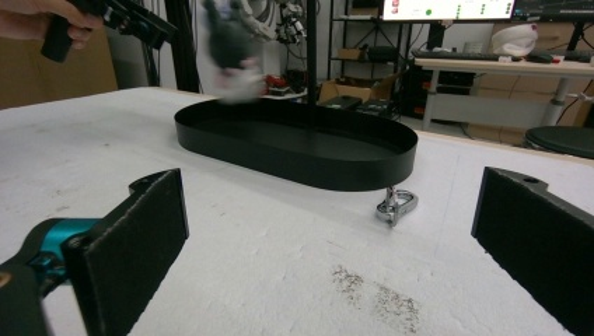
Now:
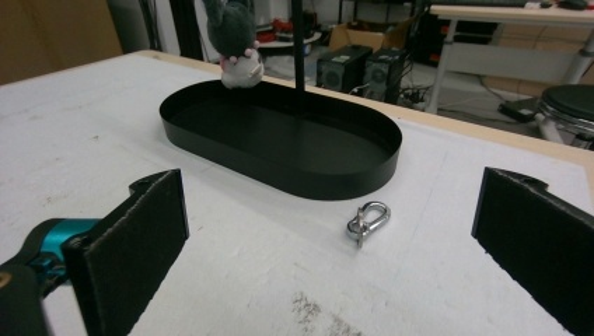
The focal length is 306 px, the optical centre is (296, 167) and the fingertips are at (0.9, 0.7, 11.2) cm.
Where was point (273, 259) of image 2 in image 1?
[305, 238]
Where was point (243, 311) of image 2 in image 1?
[279, 283]
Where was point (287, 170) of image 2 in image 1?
[310, 160]
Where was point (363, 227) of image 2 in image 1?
[394, 207]
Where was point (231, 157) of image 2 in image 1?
[249, 156]
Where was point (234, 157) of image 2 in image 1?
[252, 155]
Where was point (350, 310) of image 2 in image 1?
[395, 279]
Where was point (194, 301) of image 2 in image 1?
[223, 275]
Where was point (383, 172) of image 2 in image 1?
[403, 164]
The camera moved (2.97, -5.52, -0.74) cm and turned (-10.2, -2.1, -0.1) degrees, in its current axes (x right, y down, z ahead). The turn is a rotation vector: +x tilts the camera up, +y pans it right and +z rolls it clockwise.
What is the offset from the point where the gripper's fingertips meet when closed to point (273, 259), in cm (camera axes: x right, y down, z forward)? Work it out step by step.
Match in image 1: (305, 238)
Lens distortion: small
Without the rotation = (305, 238) rotated by (10.2, 2.1, 0.1) degrees = (316, 182)
Parallax in y = 182 − 259 = -77 px
Pixels from centre = 182 − 167 = 15 px
Depth = (focal length × move down − pixels from centre × move ahead) ÷ parallax = (306 × (-5.52) − 15 × (-0.74)) ÷ (-77) = (-1689.12 − (-11.1)) ÷ (-77) = -1678.02 ÷ (-77) = 21.8 cm
Right of the camera = (x − centre x) × depth ÷ focal length = (273 − 296) × 21.8 ÷ 306 = -1.6 cm
Down from the camera = (y − centre y) × depth ÷ focal length = (259 − 167) × 21.8 ÷ 306 = 6.6 cm
From the fingertips = (right, down, depth) − fingertips = (-1.6, 6.6, 21.8) − (0.9, 0.7, 11.2) = (-2.5, 5.9, 10.6) cm
Would the fingertips close on that exact spot? no
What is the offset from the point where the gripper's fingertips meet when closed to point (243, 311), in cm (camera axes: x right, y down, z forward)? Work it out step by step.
Match in image 1: (279, 283)
Lens distortion: small
Without the rotation = (279, 283) rotated by (10.2, 2.1, 0.1) degrees = (291, 224)
Parallax in y = 224 − 311 = -87 px
Pixels from centre = 224 − 167 = 57 px
Depth = (focal length × move down − pixels from centre × move ahead) ÷ parallax = (306 × (-5.52) − 57 × (-0.74)) ÷ (-87) = (-1689.12 − (-42.18)) ÷ (-87) = -1646.94 ÷ (-87) = 18.9 cm
Right of the camera = (x − centre x) × depth ÷ focal length = (243 − 296) × 18.9 ÷ 306 = -3.3 cm
Down from the camera = (y − centre y) × depth ÷ focal length = (311 − 167) × 18.9 ÷ 306 = 8.9 cm
From the fingertips = (right, down, depth) − fingertips = (-3.3, 8.9, 18.9) − (0.9, 0.7, 11.2) = (-4.2, 8.2, 7.7) cm
Would the fingertips close on that exact spot? no
